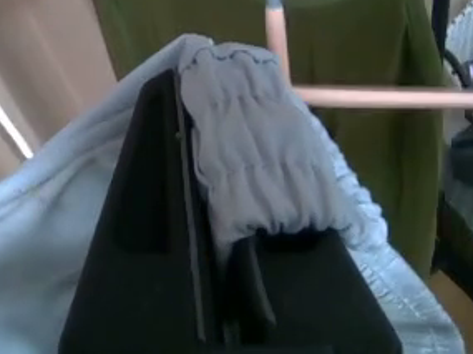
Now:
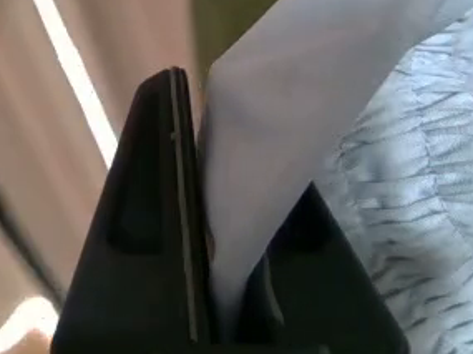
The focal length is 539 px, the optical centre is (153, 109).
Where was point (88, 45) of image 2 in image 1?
[1, 78]
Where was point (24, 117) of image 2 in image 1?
out of view
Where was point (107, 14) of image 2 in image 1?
[13, 46]
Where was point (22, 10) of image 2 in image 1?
out of view
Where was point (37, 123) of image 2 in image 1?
out of view
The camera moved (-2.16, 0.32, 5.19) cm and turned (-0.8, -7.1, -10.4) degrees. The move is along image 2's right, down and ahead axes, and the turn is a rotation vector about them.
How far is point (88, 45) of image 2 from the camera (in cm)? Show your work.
Match in image 1: (1, 78)
Lens distortion: small
With the camera's turn undone = (1, 78) rotated by (0.8, 7.1, 10.4) degrees = (79, 51)
Disparity in x = 79 - 88 = -9 px, too small to triangulate
Depth by eye ≈ 80.2 cm
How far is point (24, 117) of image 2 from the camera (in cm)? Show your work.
Match in image 1: out of view, so can't triangulate
Depth by eye ≈ 86.1 cm
